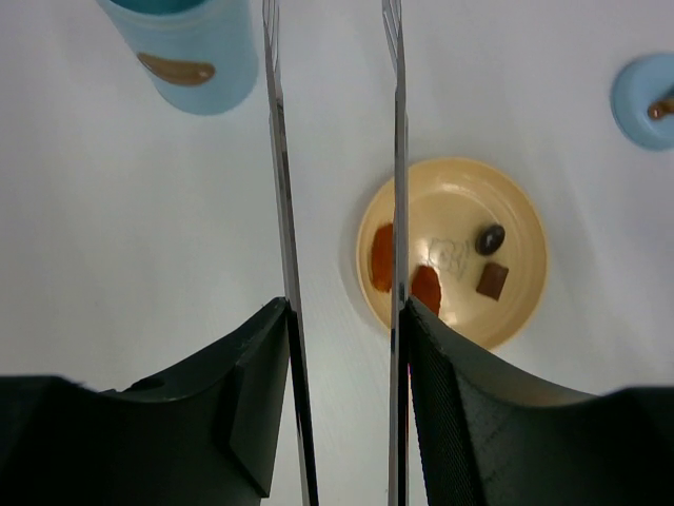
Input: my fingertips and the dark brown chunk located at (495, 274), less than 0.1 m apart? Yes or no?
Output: No.
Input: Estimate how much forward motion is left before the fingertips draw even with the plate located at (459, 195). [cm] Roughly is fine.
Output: It's 24 cm.
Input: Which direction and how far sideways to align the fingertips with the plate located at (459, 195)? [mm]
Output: Roughly 119 mm to the right for the plate located at (459, 195).
